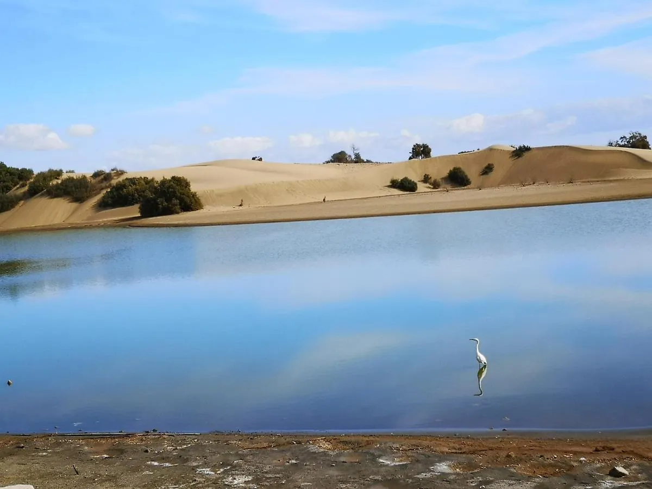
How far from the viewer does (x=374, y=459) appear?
6812 mm

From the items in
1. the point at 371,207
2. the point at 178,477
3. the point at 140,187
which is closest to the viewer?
the point at 178,477

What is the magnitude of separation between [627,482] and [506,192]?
42.8 meters

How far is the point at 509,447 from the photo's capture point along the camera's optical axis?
6996mm

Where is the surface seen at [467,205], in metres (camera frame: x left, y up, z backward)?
(-7.57, 2.08, -41.81)

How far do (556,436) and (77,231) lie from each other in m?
43.4

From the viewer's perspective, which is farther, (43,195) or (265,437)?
(43,195)

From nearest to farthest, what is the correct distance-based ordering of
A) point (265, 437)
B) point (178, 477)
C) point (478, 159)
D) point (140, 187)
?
1. point (178, 477)
2. point (265, 437)
3. point (140, 187)
4. point (478, 159)

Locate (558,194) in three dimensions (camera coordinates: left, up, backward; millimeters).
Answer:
(-12770, 2757, -42875)

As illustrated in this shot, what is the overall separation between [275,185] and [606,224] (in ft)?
125

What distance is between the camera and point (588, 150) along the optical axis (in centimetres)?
6234

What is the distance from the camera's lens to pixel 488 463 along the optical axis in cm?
652

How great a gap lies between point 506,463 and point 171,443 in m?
3.35

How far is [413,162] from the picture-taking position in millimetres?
70812

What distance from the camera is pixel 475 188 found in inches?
2250

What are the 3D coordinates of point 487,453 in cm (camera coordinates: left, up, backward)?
(-140, -183, -681)

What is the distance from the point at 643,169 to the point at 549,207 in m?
20.1

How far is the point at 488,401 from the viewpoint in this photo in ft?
28.3

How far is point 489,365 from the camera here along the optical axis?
33.0ft

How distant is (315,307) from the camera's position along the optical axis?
50.8 ft

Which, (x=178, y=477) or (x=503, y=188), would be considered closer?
(x=178, y=477)

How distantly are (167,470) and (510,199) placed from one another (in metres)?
38.3

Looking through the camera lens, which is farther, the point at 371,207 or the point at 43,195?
the point at 43,195
